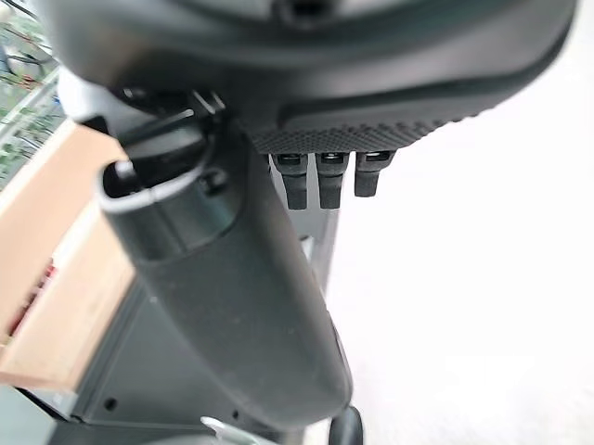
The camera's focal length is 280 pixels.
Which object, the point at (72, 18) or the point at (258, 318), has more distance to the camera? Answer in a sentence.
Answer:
Out of the point at (72, 18) and the point at (258, 318), the one further from the camera is the point at (258, 318).
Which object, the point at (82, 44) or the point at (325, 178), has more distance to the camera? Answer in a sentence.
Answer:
Out of the point at (82, 44) and the point at (325, 178), the one further from the camera is the point at (325, 178).
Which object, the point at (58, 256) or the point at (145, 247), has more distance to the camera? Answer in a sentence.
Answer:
Out of the point at (58, 256) and the point at (145, 247), the one further from the camera is the point at (58, 256).
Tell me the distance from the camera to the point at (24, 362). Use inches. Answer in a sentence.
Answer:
From the viewpoint of this photo, the point at (24, 362) is 9.8in away.
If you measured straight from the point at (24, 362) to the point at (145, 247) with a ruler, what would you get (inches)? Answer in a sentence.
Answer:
Going straight from the point at (24, 362) to the point at (145, 247) covers 12.4in.
